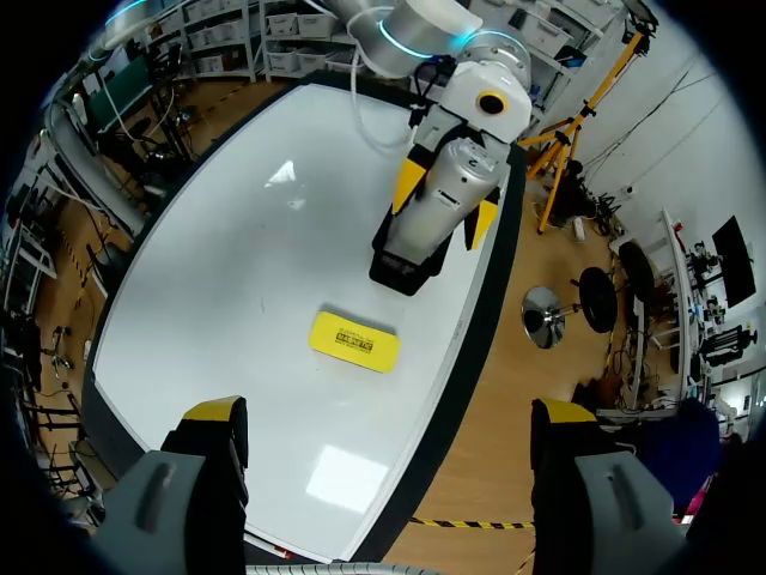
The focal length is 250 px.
To pick up the eraser, how wide is it across? Tell me briefly. Around 0.050m across.
Tell me how long the eraser is, end to end. Tell me briefly. That's around 0.111m.
Tell which is farther away: the eraser or the probe. Tell me briefly. The eraser sits farther back.
Please determine how far apart the probe @ (455,180) and the eraser @ (353,342) are. Tell me briefly. My estimate is 0.217m.
